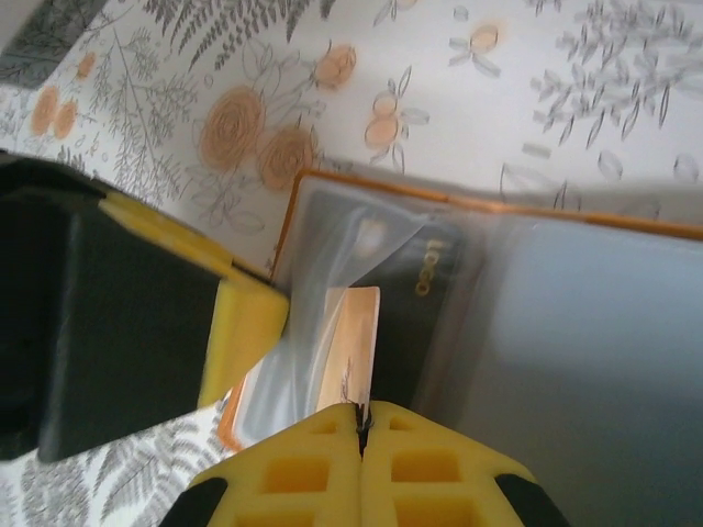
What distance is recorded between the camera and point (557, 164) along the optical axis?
115 mm

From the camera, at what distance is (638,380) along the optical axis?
0.311 ft

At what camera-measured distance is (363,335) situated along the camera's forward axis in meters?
0.106

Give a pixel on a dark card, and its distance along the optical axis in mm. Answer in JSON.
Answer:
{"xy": [434, 302], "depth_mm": 123}

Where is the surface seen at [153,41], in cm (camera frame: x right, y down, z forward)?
(-11.7, -12.9, 24.6)

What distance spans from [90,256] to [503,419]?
10.2 cm

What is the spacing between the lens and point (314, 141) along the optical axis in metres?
0.164

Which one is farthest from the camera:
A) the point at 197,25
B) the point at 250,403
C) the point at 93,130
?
the point at 93,130

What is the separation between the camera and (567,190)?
0.370 ft

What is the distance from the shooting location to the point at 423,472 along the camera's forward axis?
71 mm

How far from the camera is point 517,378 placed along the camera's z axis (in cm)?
10.7

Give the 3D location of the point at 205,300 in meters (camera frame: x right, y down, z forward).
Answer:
(-0.035, 0.009, 0.102)

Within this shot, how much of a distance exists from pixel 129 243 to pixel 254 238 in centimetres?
8.1

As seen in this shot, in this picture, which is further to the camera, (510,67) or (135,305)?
(510,67)

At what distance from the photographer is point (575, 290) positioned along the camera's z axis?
0.345ft

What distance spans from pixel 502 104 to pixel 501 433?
0.092 m

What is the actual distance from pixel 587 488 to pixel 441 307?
5.4 cm

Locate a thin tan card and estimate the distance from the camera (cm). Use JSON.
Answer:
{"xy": [352, 346], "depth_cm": 11.1}

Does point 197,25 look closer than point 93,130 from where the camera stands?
Yes
